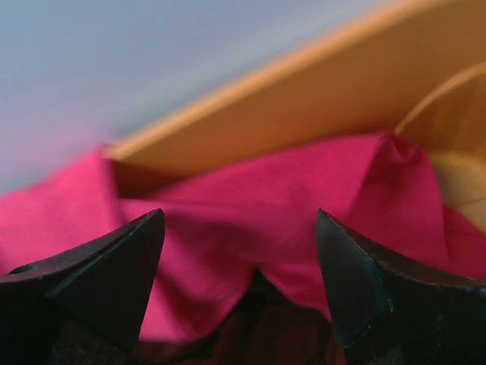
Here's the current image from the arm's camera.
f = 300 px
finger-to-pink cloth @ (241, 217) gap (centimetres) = 0.2
